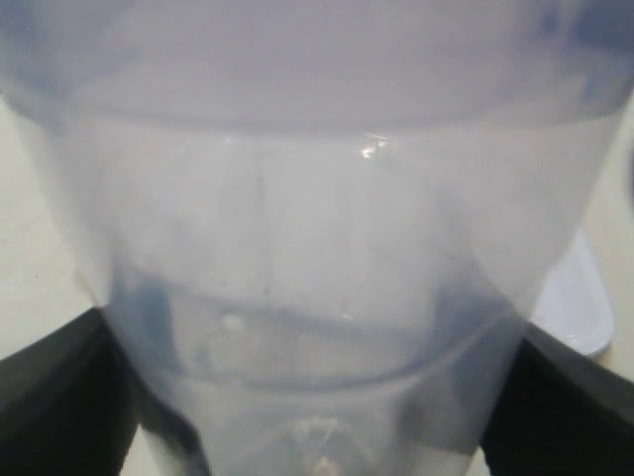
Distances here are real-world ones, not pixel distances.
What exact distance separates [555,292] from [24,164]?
0.34 m

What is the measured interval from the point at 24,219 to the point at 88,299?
3.64 inches

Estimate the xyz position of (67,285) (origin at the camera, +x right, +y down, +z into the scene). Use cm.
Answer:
(-12.2, 3.4, 24.2)

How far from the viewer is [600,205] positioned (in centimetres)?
29.1

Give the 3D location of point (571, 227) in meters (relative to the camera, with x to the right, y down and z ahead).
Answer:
(0.144, 0.007, 0.278)

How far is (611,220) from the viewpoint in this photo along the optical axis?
0.28 m

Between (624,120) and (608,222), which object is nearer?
(608,222)

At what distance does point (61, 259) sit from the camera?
258 mm

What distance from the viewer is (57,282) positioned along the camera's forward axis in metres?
0.24

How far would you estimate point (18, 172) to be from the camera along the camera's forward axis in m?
0.34

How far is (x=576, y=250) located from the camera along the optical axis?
25.7 centimetres

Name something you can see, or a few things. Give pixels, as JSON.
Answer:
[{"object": "clear container", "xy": [317, 258]}]

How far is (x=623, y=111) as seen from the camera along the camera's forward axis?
0.36 metres

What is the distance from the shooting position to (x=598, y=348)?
0.666 feet

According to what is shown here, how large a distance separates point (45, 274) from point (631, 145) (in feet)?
1.27

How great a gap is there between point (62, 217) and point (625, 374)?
29.4 centimetres
